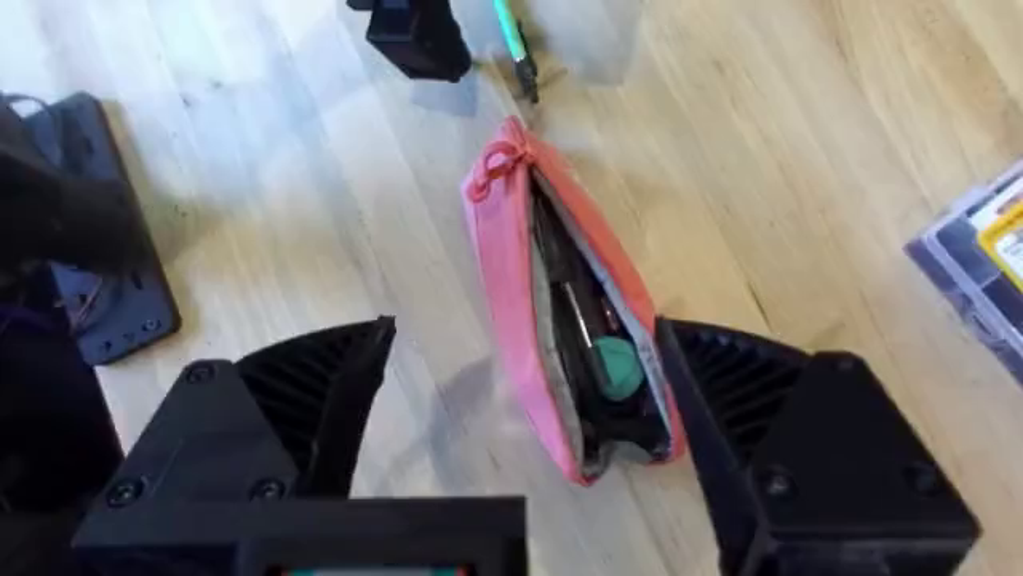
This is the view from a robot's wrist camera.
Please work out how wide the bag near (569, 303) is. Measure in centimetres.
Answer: approx. 8.8cm
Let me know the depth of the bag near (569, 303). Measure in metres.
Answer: approx. 0.374m
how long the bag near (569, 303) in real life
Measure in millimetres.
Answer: approx. 209mm
